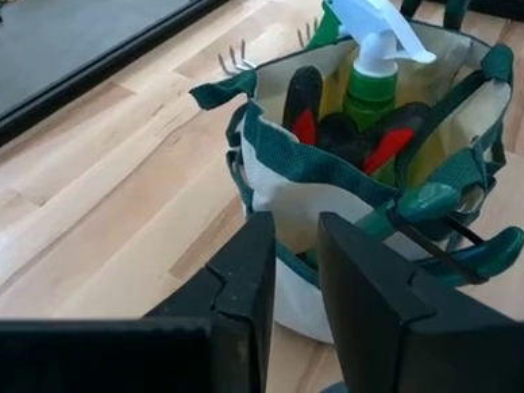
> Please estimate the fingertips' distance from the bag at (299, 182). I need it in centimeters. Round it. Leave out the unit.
8
